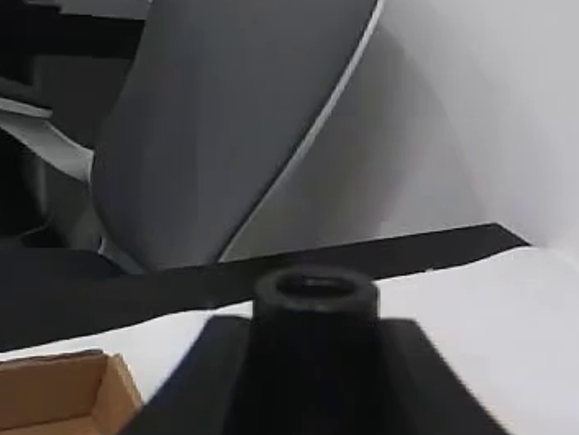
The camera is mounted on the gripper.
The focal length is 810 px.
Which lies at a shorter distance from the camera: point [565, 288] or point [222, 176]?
point [565, 288]
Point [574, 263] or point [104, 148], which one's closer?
point [574, 263]
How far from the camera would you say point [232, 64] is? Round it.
0.92 metres
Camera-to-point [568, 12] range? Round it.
0.76 metres
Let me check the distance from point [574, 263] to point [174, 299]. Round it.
0.41 metres
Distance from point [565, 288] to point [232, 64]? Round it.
0.43 metres
